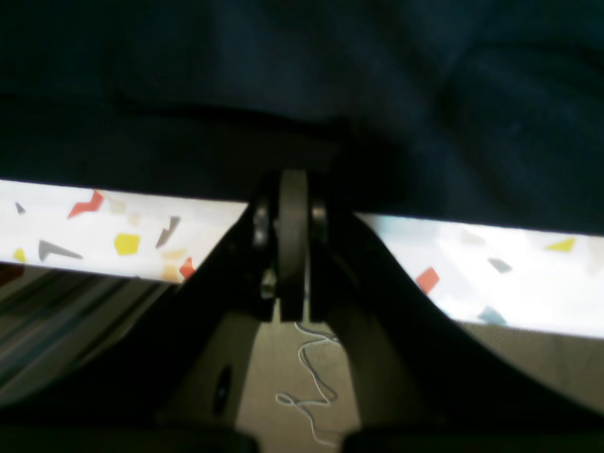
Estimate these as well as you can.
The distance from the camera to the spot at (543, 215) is 0.12 m.
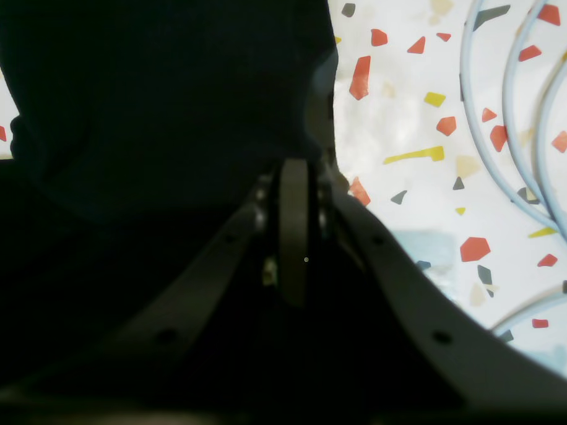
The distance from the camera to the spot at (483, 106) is 0.16 m.
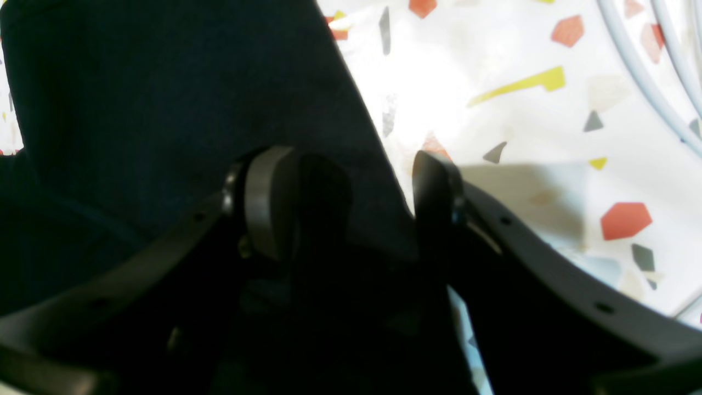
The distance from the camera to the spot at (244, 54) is 0.11 m.
